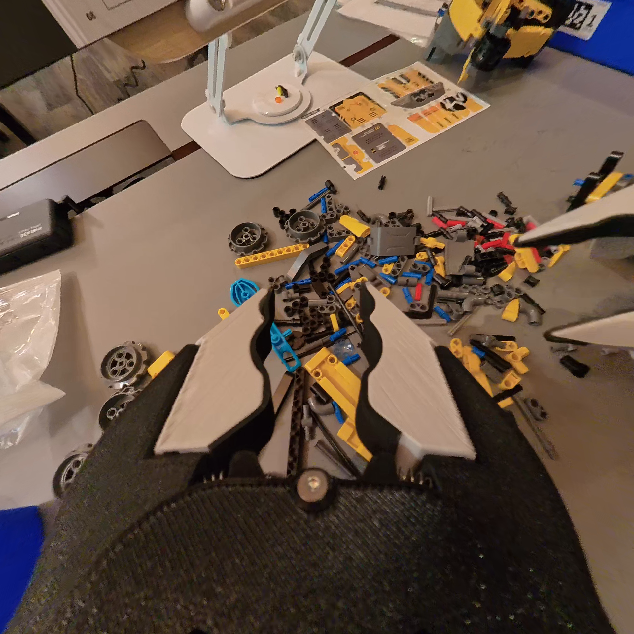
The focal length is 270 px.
The distance separating the plastic bag at column 24, row 343 and the partly built yellow model at column 497, row 31 is roughly 52.5 centimeters.
The z-distance from the camera to the sticker sheet at column 394, row 120 is 31.6 centimeters.
The estimated distance from pixel column 458, row 365 to the grey table at column 154, row 267 is 28.3 centimeters.
Seen from the camera, the grey table at column 154, row 267 lies at a depth of 26.6 centimeters.
